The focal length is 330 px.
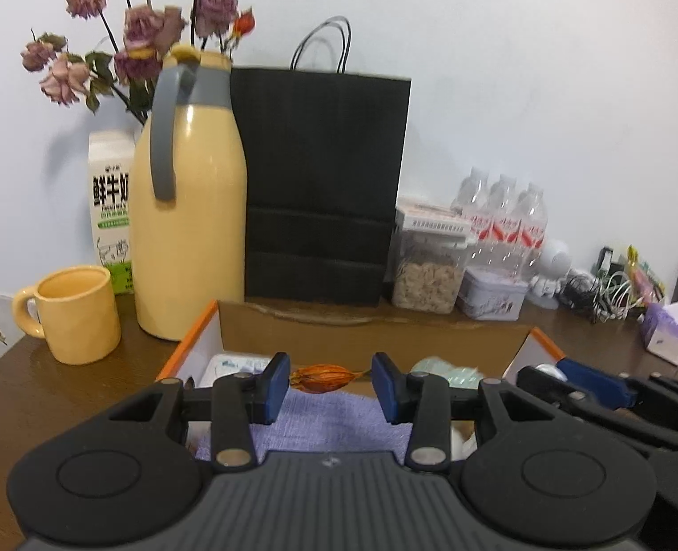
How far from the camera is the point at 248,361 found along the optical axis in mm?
257

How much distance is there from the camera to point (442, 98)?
493 mm

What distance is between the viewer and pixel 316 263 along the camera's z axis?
462 millimetres

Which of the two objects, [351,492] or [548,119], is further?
[548,119]

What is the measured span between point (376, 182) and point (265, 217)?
0.157 metres

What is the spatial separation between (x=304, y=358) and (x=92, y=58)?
504mm

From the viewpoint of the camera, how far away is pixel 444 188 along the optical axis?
0.552 meters

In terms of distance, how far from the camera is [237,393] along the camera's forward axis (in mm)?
87

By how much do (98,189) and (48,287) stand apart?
0.150m

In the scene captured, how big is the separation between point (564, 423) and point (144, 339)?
1.245 ft

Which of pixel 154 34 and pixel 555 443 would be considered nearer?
pixel 555 443

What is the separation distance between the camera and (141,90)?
1.166 ft

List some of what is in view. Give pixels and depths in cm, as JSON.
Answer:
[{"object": "milk carton", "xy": [110, 204], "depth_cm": 35.8}, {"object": "black paper bag", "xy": [321, 186], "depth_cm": 43.3}, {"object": "yellow mug", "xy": [74, 322], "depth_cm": 24.4}, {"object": "dried orange flower bud", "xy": [328, 376], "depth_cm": 16.7}, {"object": "yellow jug", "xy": [187, 204], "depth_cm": 28.7}, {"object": "purple cloth", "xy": [334, 413], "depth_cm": 20.7}]

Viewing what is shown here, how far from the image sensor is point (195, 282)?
31.8cm

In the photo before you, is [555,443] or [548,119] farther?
[548,119]

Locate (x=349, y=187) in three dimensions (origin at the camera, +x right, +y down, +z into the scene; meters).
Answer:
(0.014, -0.117, 0.431)

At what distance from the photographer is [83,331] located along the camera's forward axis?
0.253m

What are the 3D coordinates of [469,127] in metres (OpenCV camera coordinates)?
(0.230, -0.260, 0.512)
